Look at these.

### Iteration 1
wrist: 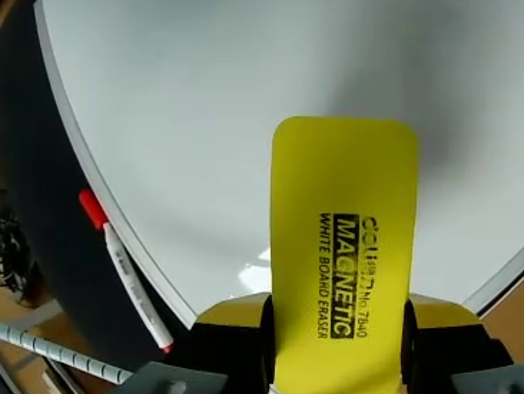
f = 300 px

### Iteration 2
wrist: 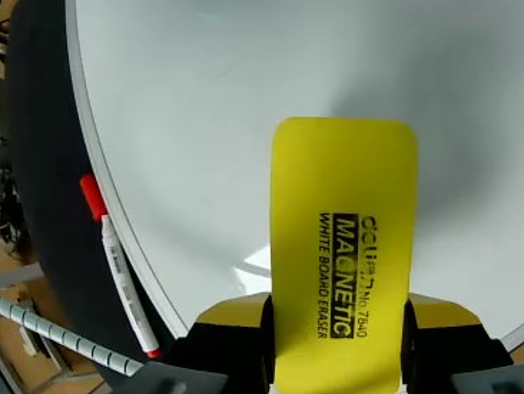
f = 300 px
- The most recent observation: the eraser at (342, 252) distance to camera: 9 cm
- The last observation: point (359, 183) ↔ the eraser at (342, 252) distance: 2 cm
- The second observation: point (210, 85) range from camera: 19 cm
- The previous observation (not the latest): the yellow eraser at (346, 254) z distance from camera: 9 cm
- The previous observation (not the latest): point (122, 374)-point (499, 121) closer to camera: point (499, 121)
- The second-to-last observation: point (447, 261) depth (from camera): 18 cm
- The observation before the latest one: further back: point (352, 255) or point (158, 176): point (158, 176)
